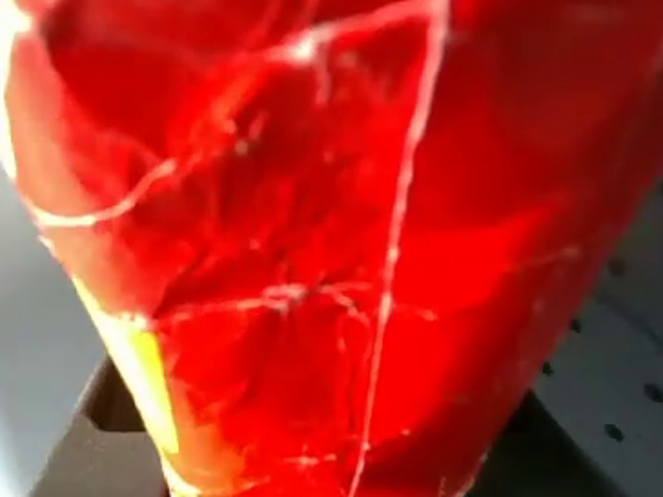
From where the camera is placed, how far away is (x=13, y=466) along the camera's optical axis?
0.18 m

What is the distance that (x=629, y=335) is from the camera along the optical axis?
15.9 centimetres

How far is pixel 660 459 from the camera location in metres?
0.17

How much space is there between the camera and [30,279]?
0.763 feet

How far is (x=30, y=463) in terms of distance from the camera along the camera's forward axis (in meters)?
0.18

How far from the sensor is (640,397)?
6.54 inches

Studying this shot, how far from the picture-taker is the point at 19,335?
21.5 cm

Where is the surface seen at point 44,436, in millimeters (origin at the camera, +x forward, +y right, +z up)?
(191, -98, -65)

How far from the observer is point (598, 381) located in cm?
17.6

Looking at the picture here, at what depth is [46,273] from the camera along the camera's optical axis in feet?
0.77
